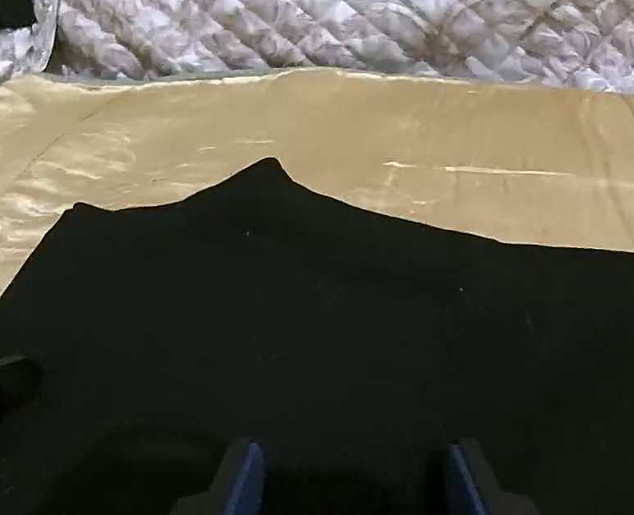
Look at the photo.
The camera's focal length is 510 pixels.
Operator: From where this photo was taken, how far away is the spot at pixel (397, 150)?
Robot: Looks like 0.287 metres.
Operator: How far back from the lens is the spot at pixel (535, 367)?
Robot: Somewhere near 0.134 metres.
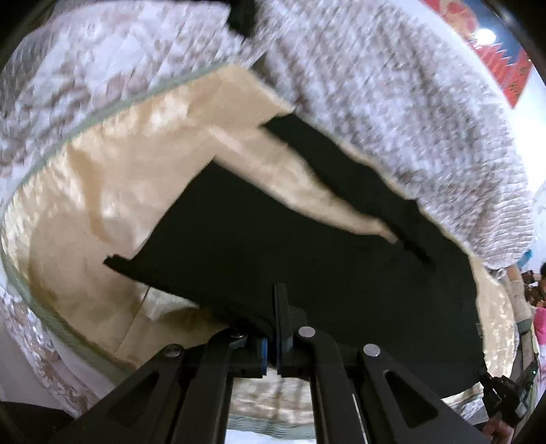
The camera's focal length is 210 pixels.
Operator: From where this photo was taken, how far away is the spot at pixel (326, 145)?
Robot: Looks like 0.344 metres.
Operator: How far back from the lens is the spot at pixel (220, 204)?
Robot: Somewhere near 0.168 metres.
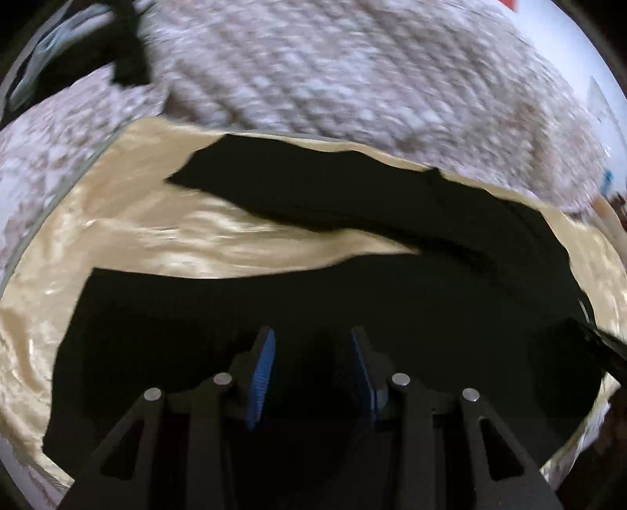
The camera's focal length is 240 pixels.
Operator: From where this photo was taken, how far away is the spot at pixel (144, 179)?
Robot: Looks like 0.221 metres.
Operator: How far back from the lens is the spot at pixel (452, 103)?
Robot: Somewhere near 0.312 metres.
